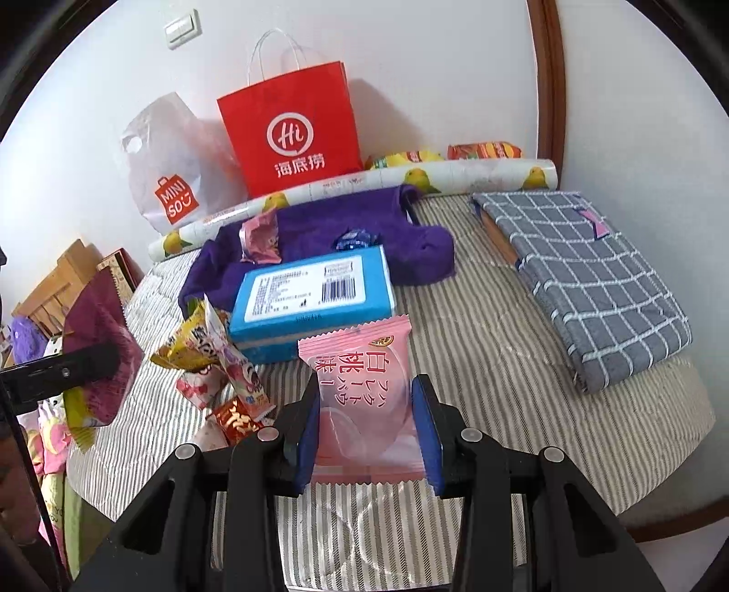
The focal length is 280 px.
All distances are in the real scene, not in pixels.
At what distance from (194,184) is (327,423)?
53.3 centimetres

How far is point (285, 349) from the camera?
0.854ft

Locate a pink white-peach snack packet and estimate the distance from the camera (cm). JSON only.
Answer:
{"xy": [359, 387], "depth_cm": 11.1}

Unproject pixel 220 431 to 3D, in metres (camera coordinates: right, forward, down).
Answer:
(-0.136, 0.213, 0.111)

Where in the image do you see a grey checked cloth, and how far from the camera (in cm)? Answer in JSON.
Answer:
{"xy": [587, 277], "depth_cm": 25.6}

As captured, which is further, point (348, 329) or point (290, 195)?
point (290, 195)

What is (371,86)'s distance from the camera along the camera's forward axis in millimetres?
454

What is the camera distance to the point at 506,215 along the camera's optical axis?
1.096 ft

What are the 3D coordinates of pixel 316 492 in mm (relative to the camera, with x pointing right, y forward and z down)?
(-41, 182, 141)

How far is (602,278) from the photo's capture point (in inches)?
10.01

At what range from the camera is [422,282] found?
319 millimetres

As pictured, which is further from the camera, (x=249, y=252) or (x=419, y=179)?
(x=419, y=179)

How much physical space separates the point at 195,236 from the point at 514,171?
62.5 cm

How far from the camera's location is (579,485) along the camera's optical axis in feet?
0.155

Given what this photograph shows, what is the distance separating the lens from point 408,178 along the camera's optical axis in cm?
43.7

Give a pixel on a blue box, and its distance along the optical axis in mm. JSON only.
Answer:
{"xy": [314, 296], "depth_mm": 247}

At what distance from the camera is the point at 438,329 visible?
274 mm

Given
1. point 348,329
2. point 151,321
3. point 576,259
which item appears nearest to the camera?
point 348,329

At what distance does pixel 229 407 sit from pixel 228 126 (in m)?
0.466

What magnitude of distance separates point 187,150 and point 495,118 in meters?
0.661
